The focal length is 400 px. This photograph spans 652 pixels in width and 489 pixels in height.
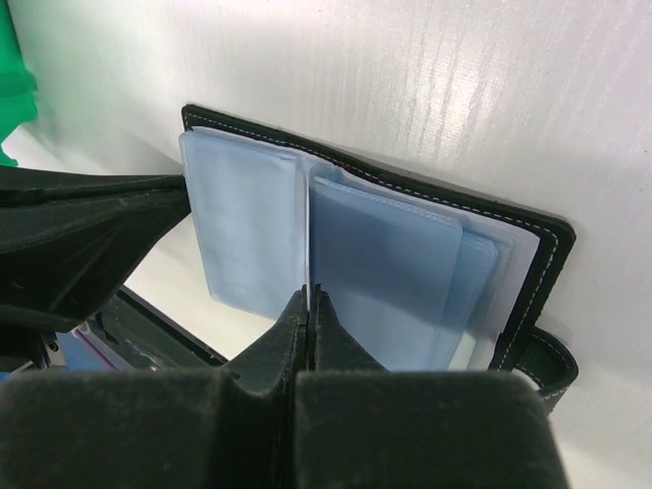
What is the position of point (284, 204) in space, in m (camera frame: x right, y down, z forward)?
(-0.017, -0.017, 0.157)

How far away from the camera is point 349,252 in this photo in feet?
0.477

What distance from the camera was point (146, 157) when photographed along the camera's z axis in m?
0.213

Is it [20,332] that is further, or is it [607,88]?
[20,332]

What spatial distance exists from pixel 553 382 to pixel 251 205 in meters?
0.127

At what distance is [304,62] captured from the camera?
0.129 metres

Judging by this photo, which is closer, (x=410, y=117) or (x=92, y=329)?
(x=410, y=117)

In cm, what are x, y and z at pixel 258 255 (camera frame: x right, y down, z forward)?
(-3.2, 0.4, 18.1)

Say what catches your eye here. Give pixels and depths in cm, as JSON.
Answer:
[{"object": "short black strap", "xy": [537, 359], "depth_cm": 13.1}]

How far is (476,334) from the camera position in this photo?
0.450 feet

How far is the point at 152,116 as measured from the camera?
191 millimetres

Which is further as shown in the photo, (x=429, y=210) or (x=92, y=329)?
(x=92, y=329)

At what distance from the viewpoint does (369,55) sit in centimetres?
11.6

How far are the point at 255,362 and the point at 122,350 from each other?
1.418ft

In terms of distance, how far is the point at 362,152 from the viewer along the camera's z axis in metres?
0.134

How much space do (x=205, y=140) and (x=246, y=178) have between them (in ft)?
0.076

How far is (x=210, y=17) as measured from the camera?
0.142 meters

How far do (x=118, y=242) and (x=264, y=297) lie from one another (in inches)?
2.80
